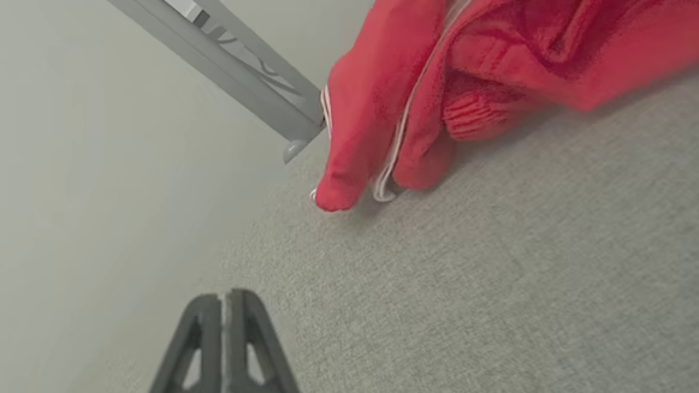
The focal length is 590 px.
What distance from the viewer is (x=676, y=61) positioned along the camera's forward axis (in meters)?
0.22

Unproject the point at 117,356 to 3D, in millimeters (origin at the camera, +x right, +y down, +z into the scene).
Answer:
(-184, 130, 450)

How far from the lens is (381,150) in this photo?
27.1 centimetres

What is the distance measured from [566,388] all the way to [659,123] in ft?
0.30

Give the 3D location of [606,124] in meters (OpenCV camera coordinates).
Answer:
(0.087, -0.025, 0.229)

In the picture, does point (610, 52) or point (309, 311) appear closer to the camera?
point (610, 52)

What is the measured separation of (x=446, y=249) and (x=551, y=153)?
0.05 metres

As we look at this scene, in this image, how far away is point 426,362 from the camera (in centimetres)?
22.0

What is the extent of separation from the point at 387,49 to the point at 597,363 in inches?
5.29

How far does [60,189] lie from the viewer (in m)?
0.71

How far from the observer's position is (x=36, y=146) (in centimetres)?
66.9

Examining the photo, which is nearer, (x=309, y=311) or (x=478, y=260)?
(x=478, y=260)

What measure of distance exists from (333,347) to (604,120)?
0.438 feet

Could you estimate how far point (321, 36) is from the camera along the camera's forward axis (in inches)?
27.42

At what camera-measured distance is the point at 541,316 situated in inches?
7.96

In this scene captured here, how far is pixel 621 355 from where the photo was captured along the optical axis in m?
0.18

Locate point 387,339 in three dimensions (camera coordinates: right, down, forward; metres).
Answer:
(0.014, 0.056, 0.238)

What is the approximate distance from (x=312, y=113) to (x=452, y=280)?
0.53 m

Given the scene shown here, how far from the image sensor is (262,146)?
2.461ft
